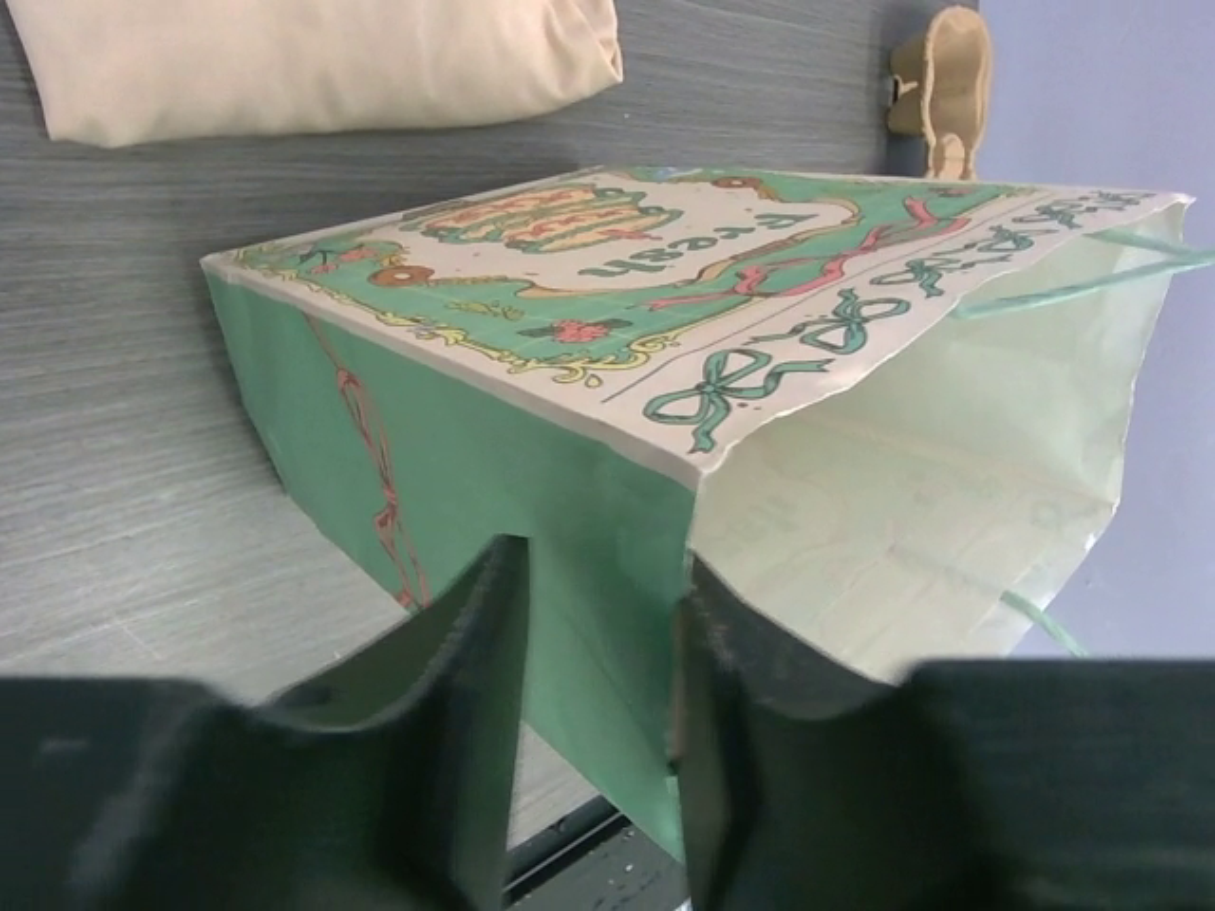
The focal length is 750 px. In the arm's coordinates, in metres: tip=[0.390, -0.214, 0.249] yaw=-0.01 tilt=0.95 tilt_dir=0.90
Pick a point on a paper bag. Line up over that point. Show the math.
Paper bag: pixel (600, 365)
Spot straight below the gripper: (473, 507)
Offset right in the picture ≈ 0.009 m
Offset up in the picture ≈ 0.036 m
Picture right, in the arm's axes = (cos(yaw), sin(yaw)) = (cos(-0.01), sin(-0.01)) = (1.000, -0.010)
Picture up, in the arm's axes = (-sin(yaw), cos(yaw)) = (0.010, 1.000)
Move = offset right * picture right + offset up * picture up = 0.009 * (1.000, -0.010) + 0.036 * (0.010, 1.000) = (0.009, 0.036) m
Goal = tip + move = (0.390, -0.214) + (0.009, 0.036) = (0.399, -0.178) m
Distance to move = sqrt(0.009^2 + 0.036^2) = 0.037 m
Lined up before moving (within 0.02 m)? 0.037 >= 0.02, so no
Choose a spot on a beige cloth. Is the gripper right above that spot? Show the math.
Beige cloth: pixel (128, 71)
Spot straight below the gripper: (473, 507)
Offset right in the picture ≈ -0.036 m
Offset up in the picture ≈ 0.130 m
Picture right, in the arm's axes = (cos(yaw), sin(yaw)) = (cos(-0.01), sin(-0.01)) = (1.000, -0.010)
Picture up, in the arm's axes = (-sin(yaw), cos(yaw)) = (0.010, 1.000)
Move = offset right * picture right + offset up * picture up = -0.036 * (1.000, -0.010) + 0.130 * (0.010, 1.000) = (-0.035, 0.130) m
Goal = tip + move = (0.390, -0.214) + (-0.035, 0.130) = (0.355, -0.084) m
Distance to move = sqrt((-0.035)^2 + 0.130^2) = 0.135 m
Lined up (within 0.02 m)? 0.135 >= 0.02, so no
